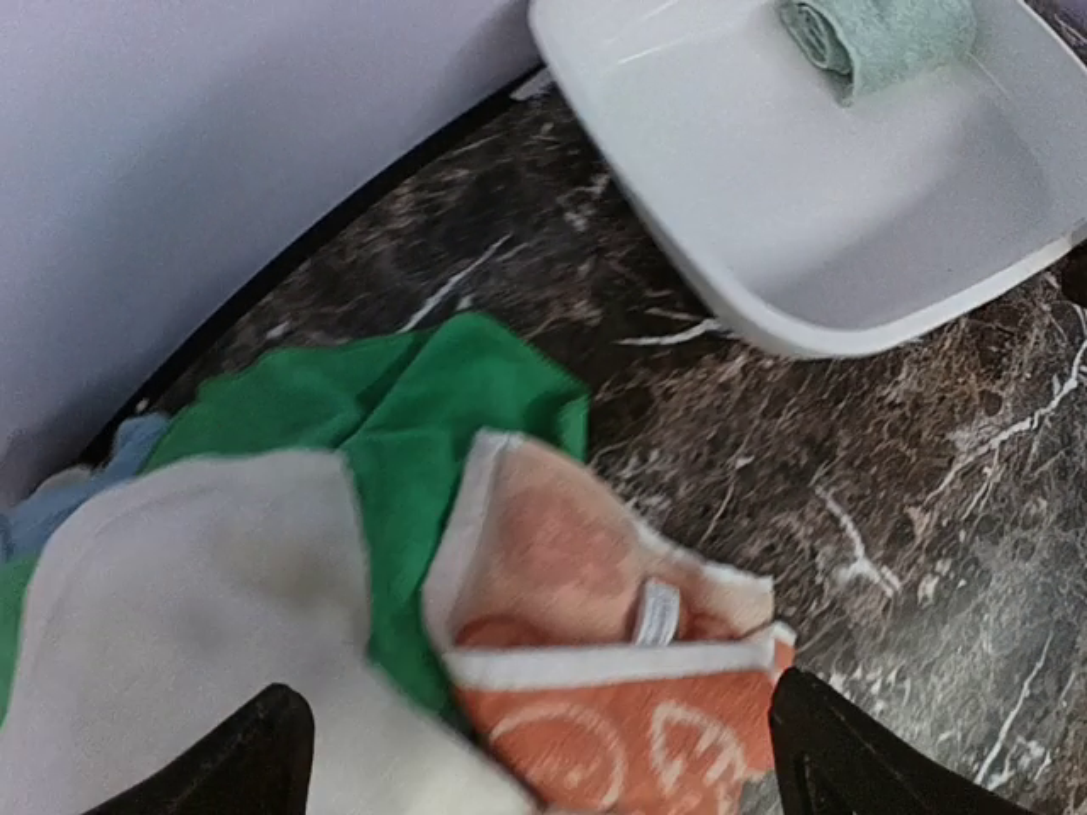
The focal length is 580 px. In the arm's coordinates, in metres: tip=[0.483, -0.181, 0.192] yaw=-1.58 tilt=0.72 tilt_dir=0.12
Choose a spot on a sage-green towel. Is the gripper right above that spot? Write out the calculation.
Sage-green towel: pixel (882, 33)
Going straight down, the gripper lands at: (574, 648)
Gap right in the image ≈ 0.222 m
Gap up in the image ≈ 0.342 m
Image right, in the arm's axes = (cos(yaw), sin(yaw)) = (cos(-1.58), sin(-1.58)) = (-0.009, -1.000)
Image up, in the arm's axes = (-sin(yaw), cos(yaw)) = (1.000, -0.009)
Move = gap right · image right + gap up · image up = 0.222 · (-0.009, -1.000) + 0.342 · (1.000, -0.009) = (0.340, -0.225) m
New position = tip + move = (0.483, -0.181) + (0.340, -0.225) = (0.823, -0.406) m
Length of the move = √(0.340² + (-0.225)²) = 0.408 m
Lined up (within 0.02 m)? 0.408 ≥ 0.02, so no
